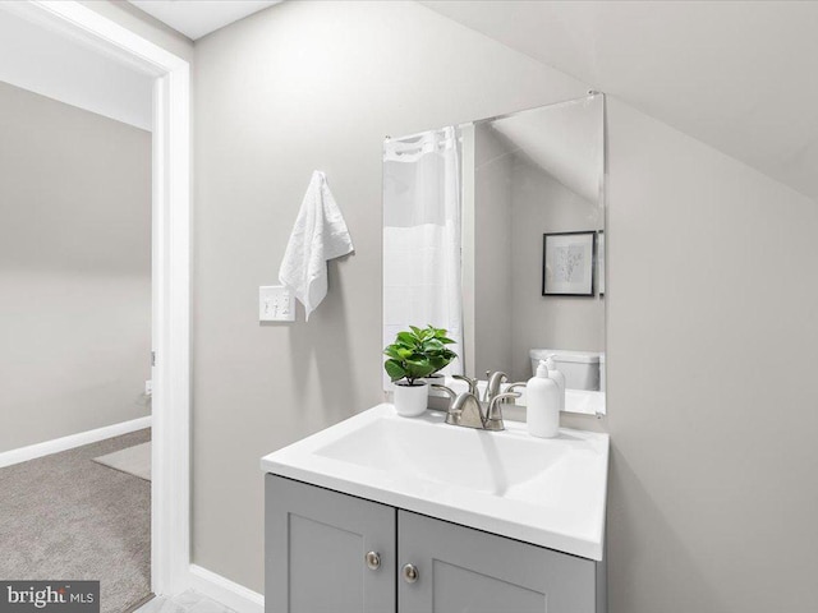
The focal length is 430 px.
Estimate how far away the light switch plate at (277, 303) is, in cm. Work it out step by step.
Edge pixels: (258, 303), (295, 303)
True size ≈ 14.2 cm
Apparent size = 295 - 258 = 37 px
Depth = focal length · true size / apparent size = 430 · 14.2 / 37 = 165.0 cm
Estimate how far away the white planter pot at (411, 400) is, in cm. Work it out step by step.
Edge pixels: (407, 380), (407, 417)
True size ≈ 10.9 cm
Apparent size = 417 - 380 = 37 px
Depth = focal length · true size / apparent size = 430 · 10.9 / 37 = 126.7 cm
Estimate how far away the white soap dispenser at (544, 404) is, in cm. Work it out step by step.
Edge pixels: (540, 361), (544, 438)
True size ≈ 19.1 cm
Apparent size = √((544 - 540)² + (438 - 361)²) = 77 px
Depth = focal length · true size / apparent size = 430 · 19.1 / 77 = 106.7 cm
